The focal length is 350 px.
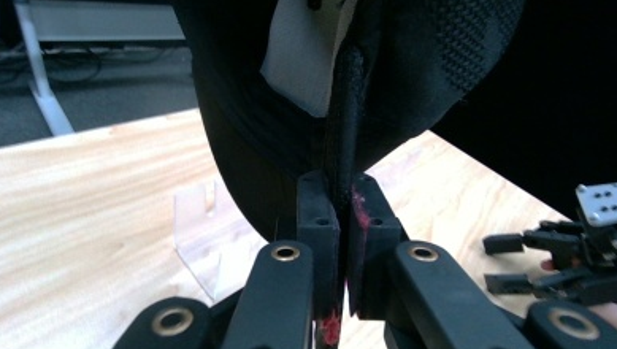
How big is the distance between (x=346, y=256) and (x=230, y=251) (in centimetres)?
24.5

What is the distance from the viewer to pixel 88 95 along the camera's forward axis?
4.972 ft

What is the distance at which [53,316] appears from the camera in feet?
0.792

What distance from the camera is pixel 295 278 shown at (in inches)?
2.53

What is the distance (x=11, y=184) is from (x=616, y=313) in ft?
1.915

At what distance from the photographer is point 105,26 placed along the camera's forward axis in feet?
4.779

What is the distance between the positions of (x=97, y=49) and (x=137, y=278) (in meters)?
1.915

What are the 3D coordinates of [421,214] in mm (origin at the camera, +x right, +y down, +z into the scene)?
(142, 51, 438)

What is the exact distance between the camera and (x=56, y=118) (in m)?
1.311

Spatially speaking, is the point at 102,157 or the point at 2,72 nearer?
the point at 102,157

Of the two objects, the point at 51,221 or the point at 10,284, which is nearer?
the point at 10,284

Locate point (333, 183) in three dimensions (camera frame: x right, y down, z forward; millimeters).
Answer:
(7, 2, 94)

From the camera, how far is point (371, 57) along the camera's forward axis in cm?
8.2

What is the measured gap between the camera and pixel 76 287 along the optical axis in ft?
0.856

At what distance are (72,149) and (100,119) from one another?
1.225 metres

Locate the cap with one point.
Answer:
(448, 45)

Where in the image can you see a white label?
(303, 45)

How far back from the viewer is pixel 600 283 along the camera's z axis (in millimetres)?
305

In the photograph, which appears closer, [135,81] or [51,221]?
[51,221]
